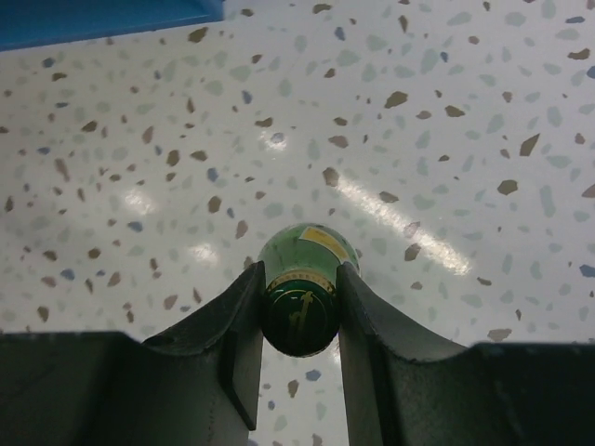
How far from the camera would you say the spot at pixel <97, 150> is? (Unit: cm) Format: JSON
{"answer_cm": 42}
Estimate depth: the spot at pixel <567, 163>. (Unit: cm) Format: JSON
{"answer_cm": 35}
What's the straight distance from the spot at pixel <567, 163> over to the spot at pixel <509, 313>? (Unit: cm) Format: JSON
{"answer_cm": 16}
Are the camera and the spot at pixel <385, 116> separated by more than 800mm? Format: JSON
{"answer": false}
